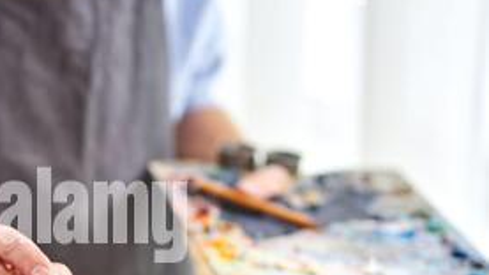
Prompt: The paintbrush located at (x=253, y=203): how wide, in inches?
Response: 0.4 in.

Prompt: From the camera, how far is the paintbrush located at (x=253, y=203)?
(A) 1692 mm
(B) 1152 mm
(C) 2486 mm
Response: A

